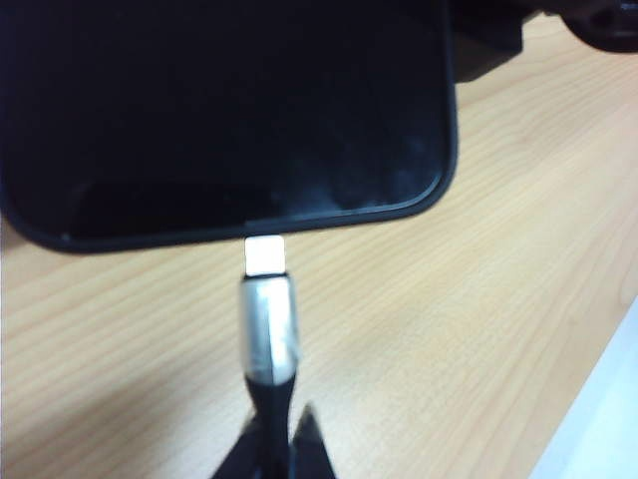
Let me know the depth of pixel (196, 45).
7.2 centimetres
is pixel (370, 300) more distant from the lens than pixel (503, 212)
no
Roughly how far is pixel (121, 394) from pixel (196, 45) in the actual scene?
10.1 centimetres
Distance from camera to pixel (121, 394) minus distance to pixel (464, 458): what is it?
-6.1 centimetres
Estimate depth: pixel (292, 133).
7.8 centimetres
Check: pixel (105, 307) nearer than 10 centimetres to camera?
no
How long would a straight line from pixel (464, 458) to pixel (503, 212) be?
13.8 centimetres
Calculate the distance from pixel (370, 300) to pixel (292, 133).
12.2 centimetres
